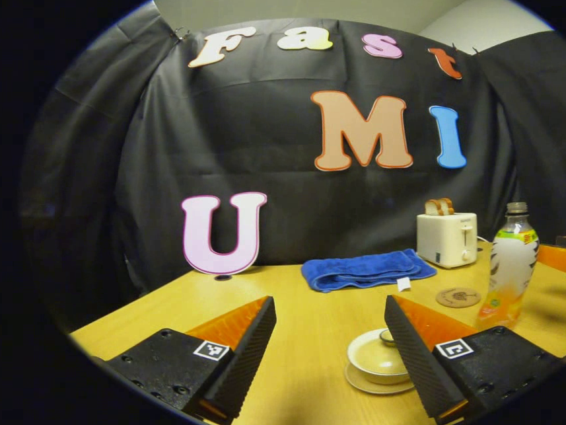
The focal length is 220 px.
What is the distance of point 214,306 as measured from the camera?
38.7cm

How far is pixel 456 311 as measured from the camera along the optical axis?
0.759 feet

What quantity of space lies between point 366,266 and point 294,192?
0.359 m

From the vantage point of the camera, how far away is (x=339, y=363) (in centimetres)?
18.9

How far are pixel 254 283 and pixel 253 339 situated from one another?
47.4 cm

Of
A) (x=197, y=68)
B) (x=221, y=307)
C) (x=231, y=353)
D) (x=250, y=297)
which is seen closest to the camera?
(x=231, y=353)

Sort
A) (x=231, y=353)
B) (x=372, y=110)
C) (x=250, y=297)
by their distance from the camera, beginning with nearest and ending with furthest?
(x=231, y=353), (x=250, y=297), (x=372, y=110)

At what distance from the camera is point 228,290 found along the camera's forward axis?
1.601 feet

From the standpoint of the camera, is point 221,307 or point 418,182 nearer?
point 221,307

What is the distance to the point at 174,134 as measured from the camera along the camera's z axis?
728 mm

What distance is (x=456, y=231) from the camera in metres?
0.428

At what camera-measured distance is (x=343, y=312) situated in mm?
335

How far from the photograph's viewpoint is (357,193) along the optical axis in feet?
2.256

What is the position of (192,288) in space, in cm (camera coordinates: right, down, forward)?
(-24.6, 22.0, 48.7)

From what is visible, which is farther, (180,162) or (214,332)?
(180,162)

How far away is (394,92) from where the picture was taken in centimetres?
62.5

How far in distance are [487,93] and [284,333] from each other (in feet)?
4.667

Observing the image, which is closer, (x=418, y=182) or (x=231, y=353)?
(x=231, y=353)

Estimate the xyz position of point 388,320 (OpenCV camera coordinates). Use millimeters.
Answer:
(67, 85, 113)

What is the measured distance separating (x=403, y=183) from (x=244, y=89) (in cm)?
72.5

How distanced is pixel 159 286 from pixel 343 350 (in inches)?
30.27

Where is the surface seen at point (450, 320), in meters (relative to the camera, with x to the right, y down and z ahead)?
(0.087, 0.072, 0.075)

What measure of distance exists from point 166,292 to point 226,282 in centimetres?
17.9
